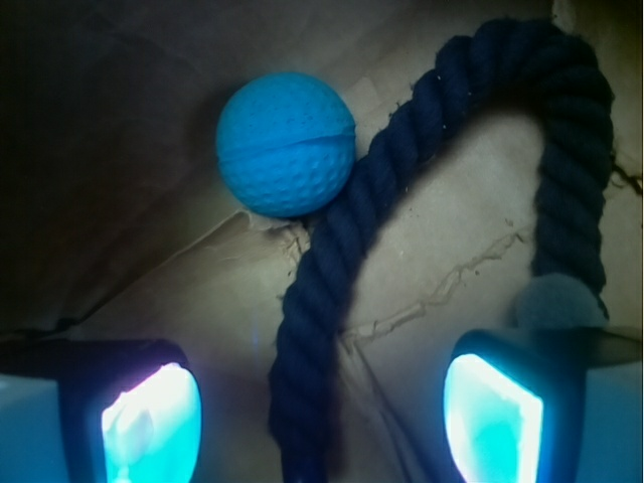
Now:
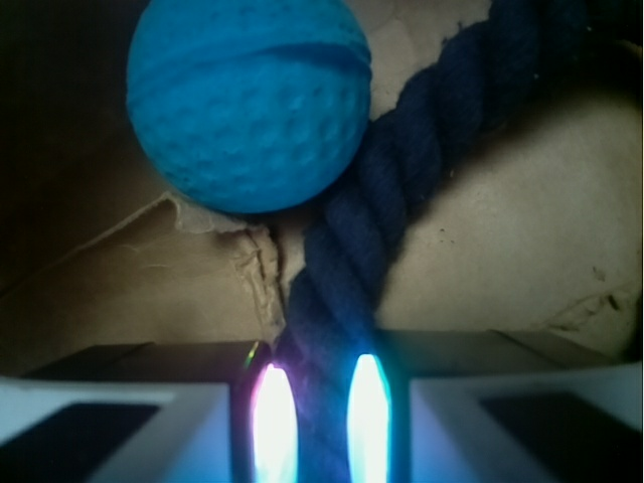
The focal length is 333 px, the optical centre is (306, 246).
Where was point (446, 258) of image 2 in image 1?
[415, 226]
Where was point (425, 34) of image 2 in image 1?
[384, 86]
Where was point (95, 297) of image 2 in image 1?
[185, 287]
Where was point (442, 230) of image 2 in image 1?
[410, 209]
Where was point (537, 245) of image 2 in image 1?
[469, 210]
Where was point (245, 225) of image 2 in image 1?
[288, 222]
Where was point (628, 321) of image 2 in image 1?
[532, 248]
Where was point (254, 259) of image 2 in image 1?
[294, 243]
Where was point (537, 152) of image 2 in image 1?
[463, 153]
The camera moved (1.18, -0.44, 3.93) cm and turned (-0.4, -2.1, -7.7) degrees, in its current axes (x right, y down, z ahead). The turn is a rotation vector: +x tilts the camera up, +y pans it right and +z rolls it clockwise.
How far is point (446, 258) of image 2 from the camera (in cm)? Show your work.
Same point in image 1: (415, 226)
Lens distortion: small
Without the rotation = (415, 226) rotated by (0.4, 2.1, 7.7) degrees = (431, 239)
Disparity in y = 239 - 258 = -19 px
Pixels from centre = 239 - 246 = -7 px
Depth = (focal length · move down - pixels from centre · move ahead) / disparity = (333 · (-0.44) - (-7) · 3.93) / (-19) = (-146.52 - (-27.51)) / (-19) = -119.01 / (-19) = 6.3 cm
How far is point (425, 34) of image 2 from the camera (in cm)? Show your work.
Same point in image 1: (384, 86)
Lens distortion: too large to triangulate
Depth ≈ 6.8 cm
